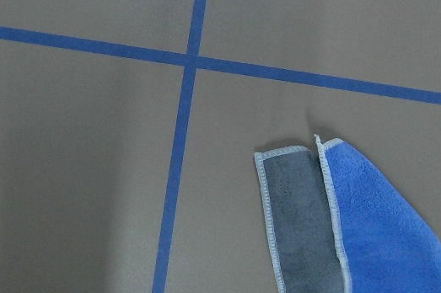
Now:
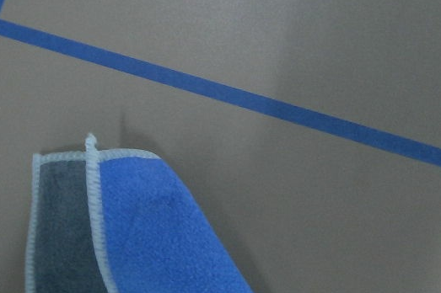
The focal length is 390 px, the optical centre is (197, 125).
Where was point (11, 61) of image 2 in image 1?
[217, 87]
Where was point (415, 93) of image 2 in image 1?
out of view
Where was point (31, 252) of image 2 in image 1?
[270, 220]
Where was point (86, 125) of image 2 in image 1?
[283, 125]
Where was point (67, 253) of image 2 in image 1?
[301, 215]
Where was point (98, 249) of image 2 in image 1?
[332, 207]
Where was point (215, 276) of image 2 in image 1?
[404, 209]
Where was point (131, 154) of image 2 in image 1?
[336, 142]
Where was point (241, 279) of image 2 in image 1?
[414, 208]
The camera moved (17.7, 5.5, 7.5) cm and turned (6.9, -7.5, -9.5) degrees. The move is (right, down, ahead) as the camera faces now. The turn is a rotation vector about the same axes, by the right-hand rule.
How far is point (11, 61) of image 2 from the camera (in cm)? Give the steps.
Same point in image 1: (217, 87)
Lens distortion: small
With the camera's turn undone = (217, 87) rotated by (-6.9, 7.5, 9.5) degrees = (271, 142)
Disparity in x = 271 - 11 = 260 px
Pixels from centre = 271 - 197 = 74 px
Depth = (focal length * move right - pixels from centre * move ahead) / disparity = (390 * 17.7 - 74 * 7.5) / 260 = (6903 - 555) / 260 = 6348 / 260 = 24.4 cm
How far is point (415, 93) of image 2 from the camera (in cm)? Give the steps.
Same point in image 1: out of view, so can't triangulate
Depth by eye ≈ 23.0 cm
